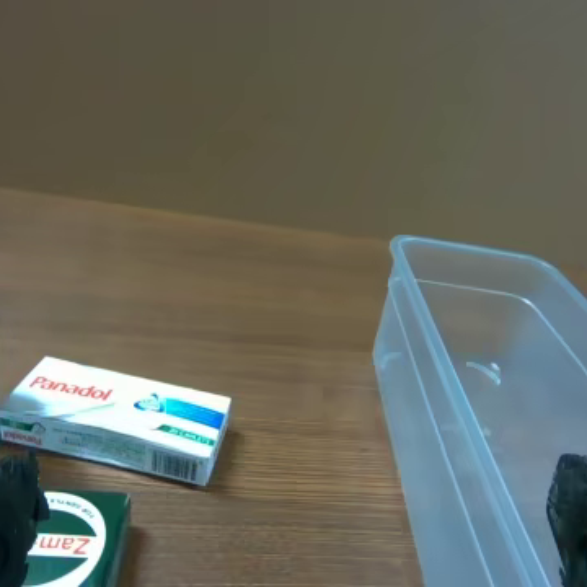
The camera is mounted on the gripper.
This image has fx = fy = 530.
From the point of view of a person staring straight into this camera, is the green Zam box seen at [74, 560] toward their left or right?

right

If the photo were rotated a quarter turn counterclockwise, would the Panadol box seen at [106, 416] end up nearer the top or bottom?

bottom

